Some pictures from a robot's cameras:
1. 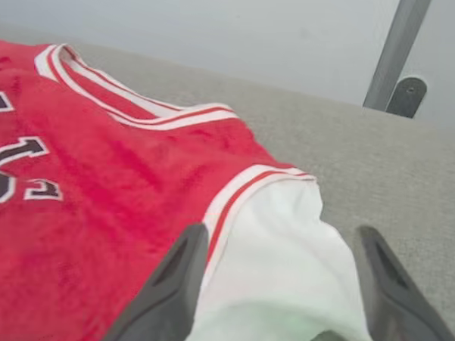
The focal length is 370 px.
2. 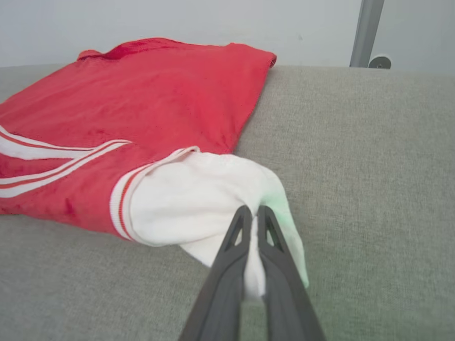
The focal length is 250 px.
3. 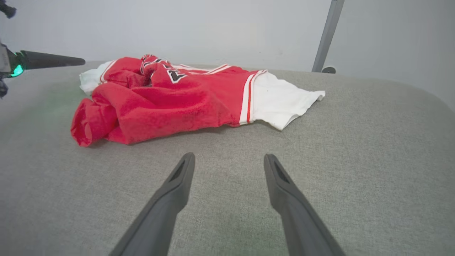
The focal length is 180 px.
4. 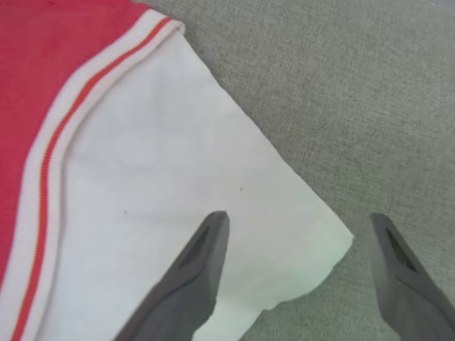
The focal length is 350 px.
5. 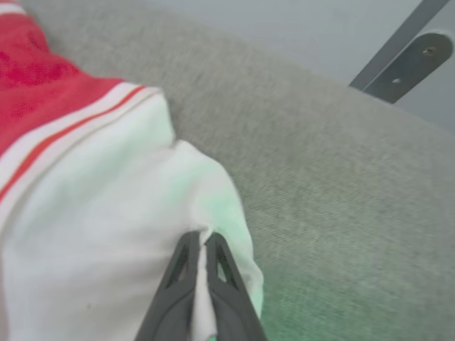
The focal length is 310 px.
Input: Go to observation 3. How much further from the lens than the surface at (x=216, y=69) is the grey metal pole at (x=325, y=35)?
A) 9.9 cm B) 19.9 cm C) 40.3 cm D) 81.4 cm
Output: A
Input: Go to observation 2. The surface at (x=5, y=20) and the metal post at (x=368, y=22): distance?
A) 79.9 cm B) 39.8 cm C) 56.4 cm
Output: A
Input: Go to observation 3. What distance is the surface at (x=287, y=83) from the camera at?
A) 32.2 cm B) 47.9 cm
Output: A
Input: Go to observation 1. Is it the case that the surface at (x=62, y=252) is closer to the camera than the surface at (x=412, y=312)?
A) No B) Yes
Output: A
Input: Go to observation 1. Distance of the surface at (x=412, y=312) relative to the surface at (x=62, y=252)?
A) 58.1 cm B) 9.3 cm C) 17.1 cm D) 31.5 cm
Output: C
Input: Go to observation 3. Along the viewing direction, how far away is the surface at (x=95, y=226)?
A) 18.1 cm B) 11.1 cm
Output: A
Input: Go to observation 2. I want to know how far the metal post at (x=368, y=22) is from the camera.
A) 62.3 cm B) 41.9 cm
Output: B
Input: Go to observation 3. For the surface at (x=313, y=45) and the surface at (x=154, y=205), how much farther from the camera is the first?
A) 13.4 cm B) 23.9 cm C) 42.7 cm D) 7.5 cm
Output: C
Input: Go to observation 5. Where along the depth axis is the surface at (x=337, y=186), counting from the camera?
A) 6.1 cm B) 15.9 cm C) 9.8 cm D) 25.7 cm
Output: B
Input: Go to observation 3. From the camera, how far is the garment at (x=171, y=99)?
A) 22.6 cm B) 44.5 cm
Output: A
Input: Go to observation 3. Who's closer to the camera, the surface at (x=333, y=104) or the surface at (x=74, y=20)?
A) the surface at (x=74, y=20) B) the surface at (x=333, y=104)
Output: B
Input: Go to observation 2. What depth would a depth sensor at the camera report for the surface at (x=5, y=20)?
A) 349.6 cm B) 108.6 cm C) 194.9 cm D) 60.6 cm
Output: D
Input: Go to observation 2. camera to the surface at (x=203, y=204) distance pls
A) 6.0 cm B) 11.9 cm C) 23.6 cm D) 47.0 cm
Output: B
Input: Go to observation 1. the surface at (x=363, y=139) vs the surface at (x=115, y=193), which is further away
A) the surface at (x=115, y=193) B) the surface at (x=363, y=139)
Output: B
